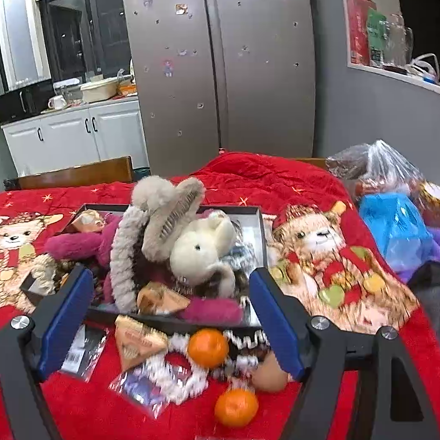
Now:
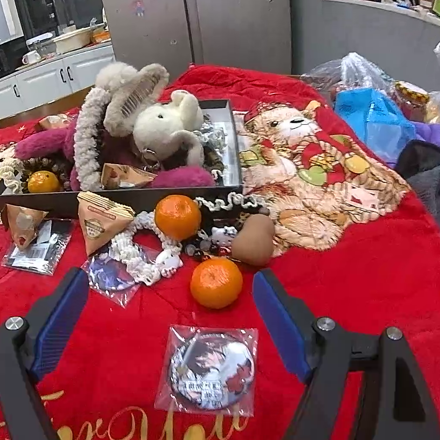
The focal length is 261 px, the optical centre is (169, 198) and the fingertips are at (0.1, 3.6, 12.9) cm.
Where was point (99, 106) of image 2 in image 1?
[137, 227]
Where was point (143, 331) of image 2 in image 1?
[171, 439]
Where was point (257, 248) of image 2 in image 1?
[274, 377]
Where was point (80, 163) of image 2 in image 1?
[116, 283]
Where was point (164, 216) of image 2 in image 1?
[197, 352]
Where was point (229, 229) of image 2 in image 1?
[252, 360]
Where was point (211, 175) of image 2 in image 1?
[240, 305]
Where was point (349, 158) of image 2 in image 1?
[367, 277]
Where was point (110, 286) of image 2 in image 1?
[144, 400]
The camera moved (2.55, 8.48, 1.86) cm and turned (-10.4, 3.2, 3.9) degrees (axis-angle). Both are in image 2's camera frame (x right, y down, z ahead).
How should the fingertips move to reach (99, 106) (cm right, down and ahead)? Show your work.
In image 1: (137, 227)
Lens distortion: too large to triangulate
Depth ≈ 26.8 cm
Right of the camera ≈ -7.8 cm
Down from the camera ≈ -10.2 cm
From the fingertips = (right, down, depth) - fingertips = (-7.8, -10.2, 26.8) - (0.1, 3.6, 12.9) = (-7.9, -13.8, 13.9) cm
Between the fingers? no
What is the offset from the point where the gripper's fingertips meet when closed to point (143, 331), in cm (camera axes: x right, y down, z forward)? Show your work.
In image 1: (171, 439)
Lens distortion: too large to triangulate
Depth ≈ 17.6 cm
Right of the camera ≈ -2.0 cm
Down from the camera ≈ 9.9 cm
From the fingertips = (right, down, depth) - fingertips = (-2.0, 9.9, 17.6) - (0.1, 3.6, 12.9) = (-2.1, 6.3, 4.7) cm
Between the fingers? no
